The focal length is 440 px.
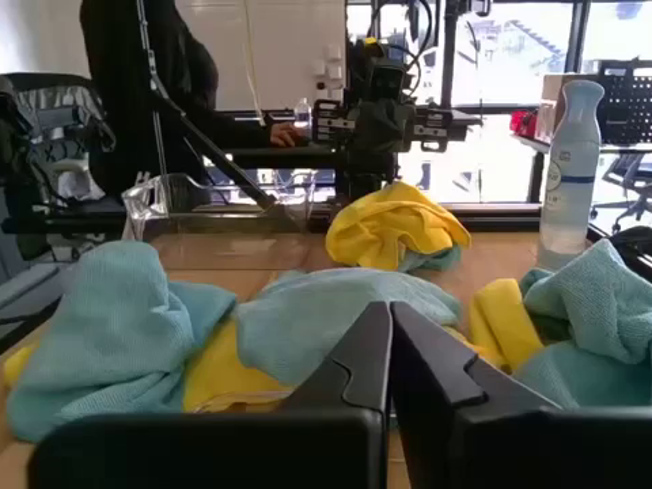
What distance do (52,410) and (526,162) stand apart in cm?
356.6

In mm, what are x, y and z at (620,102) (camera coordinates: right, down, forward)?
(1464, -708, 2095)

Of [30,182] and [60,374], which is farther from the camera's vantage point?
[30,182]

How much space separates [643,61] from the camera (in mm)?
1911

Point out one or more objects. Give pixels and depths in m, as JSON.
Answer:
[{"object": "label", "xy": [572, 162], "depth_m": 0.525}]

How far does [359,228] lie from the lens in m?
0.59

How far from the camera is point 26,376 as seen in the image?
1.155 ft

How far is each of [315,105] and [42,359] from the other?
40.1 centimetres

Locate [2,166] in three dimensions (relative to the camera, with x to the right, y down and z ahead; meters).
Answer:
(-0.556, -0.134, 0.786)

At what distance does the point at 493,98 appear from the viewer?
3.31 meters

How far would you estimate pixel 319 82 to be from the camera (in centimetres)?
314.0

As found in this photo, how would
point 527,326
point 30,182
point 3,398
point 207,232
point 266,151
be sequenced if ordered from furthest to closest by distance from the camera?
point 266,151, point 30,182, point 207,232, point 3,398, point 527,326

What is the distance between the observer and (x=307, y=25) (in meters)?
3.03

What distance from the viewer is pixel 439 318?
13.70 inches

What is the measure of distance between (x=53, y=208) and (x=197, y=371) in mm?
601

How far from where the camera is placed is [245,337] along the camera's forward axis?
33.1cm

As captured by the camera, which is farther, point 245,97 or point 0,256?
point 245,97

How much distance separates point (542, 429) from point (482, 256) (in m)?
0.64
